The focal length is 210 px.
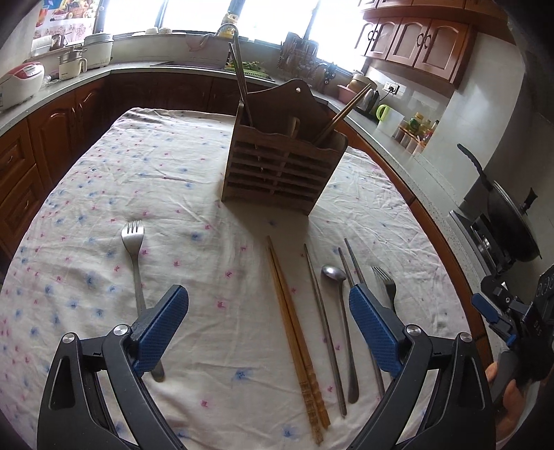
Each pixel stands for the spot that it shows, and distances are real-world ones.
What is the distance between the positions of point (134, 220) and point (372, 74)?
2200mm

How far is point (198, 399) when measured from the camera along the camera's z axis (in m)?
0.13

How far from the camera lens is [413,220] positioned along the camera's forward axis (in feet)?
1.48

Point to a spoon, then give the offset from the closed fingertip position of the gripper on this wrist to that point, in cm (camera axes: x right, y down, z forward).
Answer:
(341,311), offset (9.0, 6.6, 10.1)

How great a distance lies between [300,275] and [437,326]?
27.0cm

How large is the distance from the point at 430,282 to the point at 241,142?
0.41 metres

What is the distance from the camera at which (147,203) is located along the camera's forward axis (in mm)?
257

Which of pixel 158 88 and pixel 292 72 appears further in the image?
pixel 292 72

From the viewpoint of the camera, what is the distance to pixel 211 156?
0.38 m

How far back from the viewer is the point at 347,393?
0.16 metres

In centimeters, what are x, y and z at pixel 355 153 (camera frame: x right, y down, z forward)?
(29.1, -24.3, 62.9)

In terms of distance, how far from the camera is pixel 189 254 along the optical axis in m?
0.23

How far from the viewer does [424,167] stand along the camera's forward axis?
2.547 ft

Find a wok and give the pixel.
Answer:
[512,217]

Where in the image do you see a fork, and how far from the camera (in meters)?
[135,256], 0.199 meters

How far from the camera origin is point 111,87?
0.87 metres

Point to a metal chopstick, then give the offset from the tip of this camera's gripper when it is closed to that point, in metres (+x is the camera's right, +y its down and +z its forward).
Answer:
[323,317], offset (0.064, 0.066, 0.088)

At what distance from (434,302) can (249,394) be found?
347 millimetres

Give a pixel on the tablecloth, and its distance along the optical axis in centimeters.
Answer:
[172, 180], 30.3 centimeters

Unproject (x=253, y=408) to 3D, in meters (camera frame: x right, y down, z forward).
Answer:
(-0.011, 0.157, 0.136)

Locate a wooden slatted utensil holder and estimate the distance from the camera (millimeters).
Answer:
[282,162], 267 millimeters

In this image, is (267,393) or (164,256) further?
(164,256)
